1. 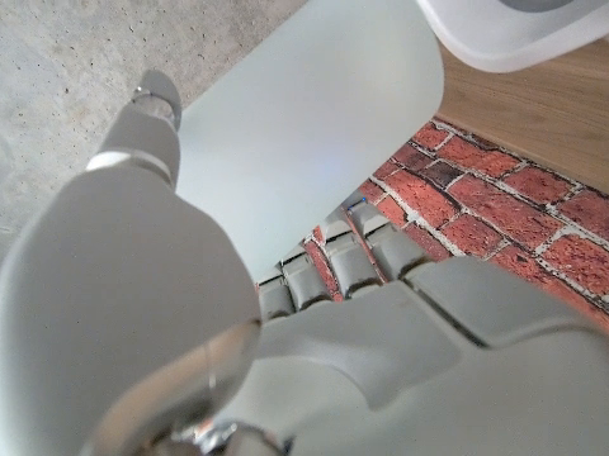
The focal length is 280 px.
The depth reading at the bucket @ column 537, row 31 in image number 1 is 0.21 m.
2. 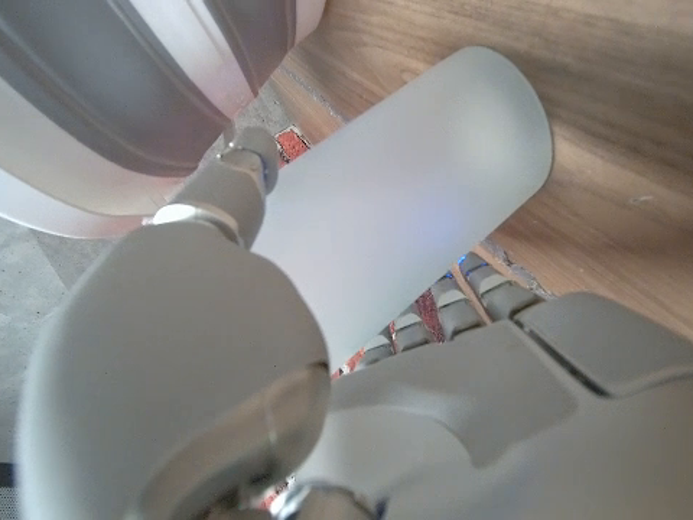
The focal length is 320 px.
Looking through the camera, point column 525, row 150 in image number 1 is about 0.56 m away.
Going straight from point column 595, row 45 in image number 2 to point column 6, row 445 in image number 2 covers 1.82 m.
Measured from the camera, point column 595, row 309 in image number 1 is 0.40 m away.
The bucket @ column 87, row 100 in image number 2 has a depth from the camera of 0.15 m.
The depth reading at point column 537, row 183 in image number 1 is 0.53 m.
